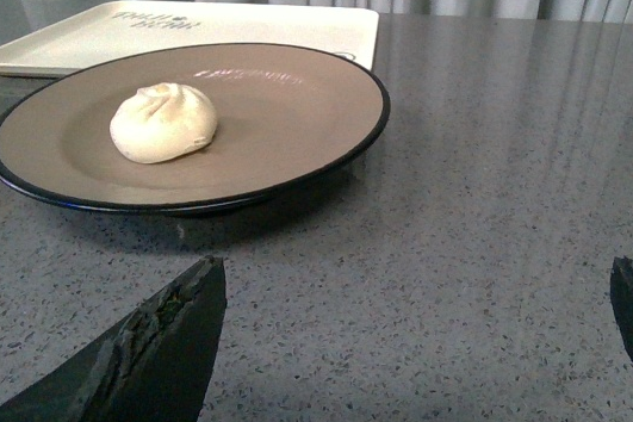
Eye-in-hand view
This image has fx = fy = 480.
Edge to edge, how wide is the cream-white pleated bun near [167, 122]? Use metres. 0.058 metres.
